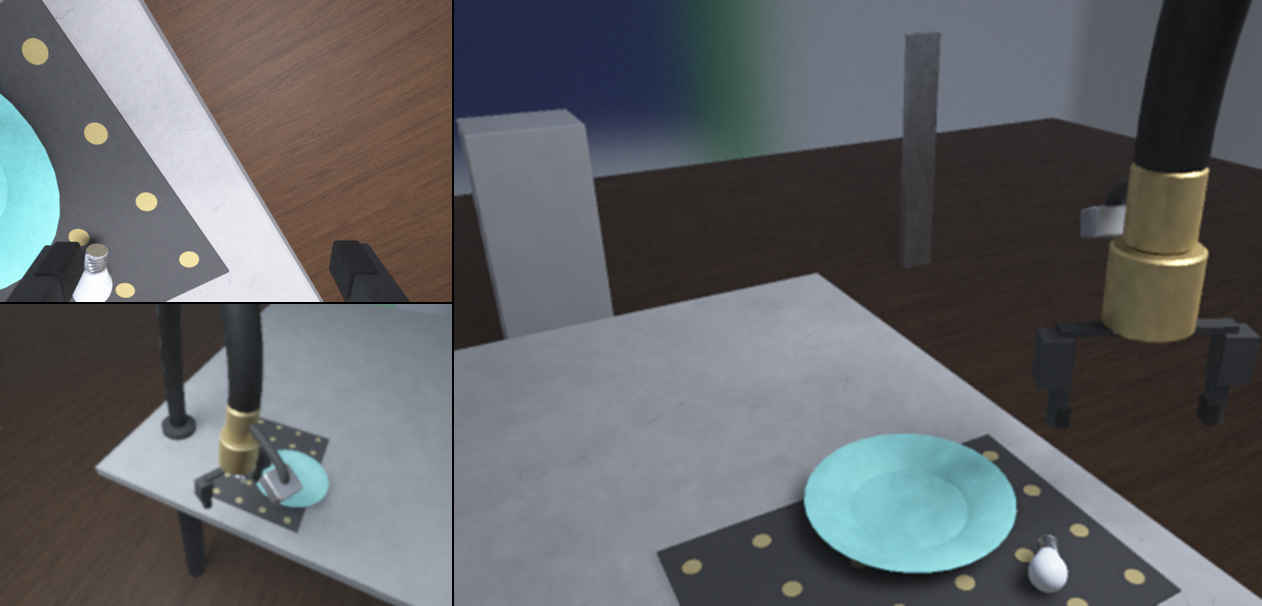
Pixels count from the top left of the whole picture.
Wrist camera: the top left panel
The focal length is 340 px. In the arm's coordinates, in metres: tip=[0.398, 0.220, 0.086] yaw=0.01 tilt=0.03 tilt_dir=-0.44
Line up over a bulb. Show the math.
Bulb: pixel (94, 276)
Where the gripper would land: (202, 165)
Error right in the picture ≈ -0.068 m
Error up in the picture ≈ -0.064 m
Picture right, in the arm's axes = (cos(yaw), sin(yaw)) = (cos(0.01), sin(0.01)) = (1.000, 0.010)
Picture up, in the arm's axes = (-sin(yaw), cos(yaw)) = (-0.010, 1.000)
Move = error right · picture right + error up · picture up = -0.068 · (1.000, 0.010) + (-0.064) · (-0.010, 1.000) = (-0.067, -0.065) m
New position = tip + move = (0.398, 0.220) + (-0.067, -0.065) = (0.331, 0.155) m
Length of the move = √((-0.067)² + (-0.065)²) = 0.093 m
Lined up before the move (within 0.02 m)? 0.093 ≥ 0.02, so no
